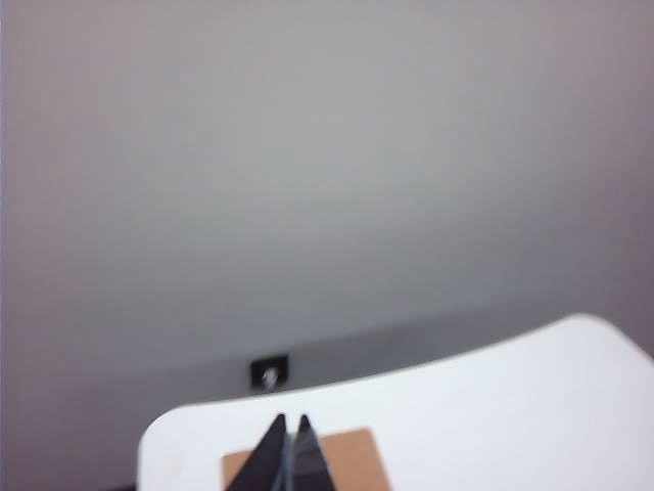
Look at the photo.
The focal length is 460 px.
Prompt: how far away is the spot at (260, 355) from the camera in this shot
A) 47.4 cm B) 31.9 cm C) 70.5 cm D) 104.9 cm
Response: D) 104.9 cm

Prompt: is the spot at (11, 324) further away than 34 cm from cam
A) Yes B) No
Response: A) Yes

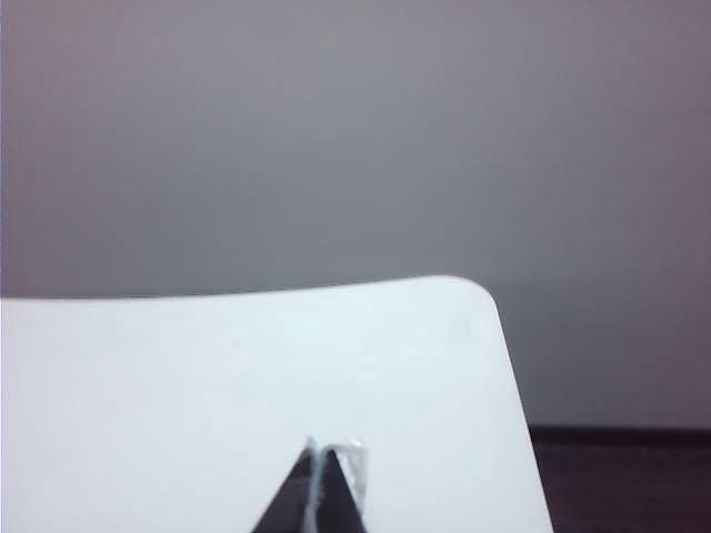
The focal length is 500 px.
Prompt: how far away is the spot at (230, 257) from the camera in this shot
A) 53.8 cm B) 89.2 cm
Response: B) 89.2 cm

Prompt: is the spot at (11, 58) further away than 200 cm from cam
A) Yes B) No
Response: B) No

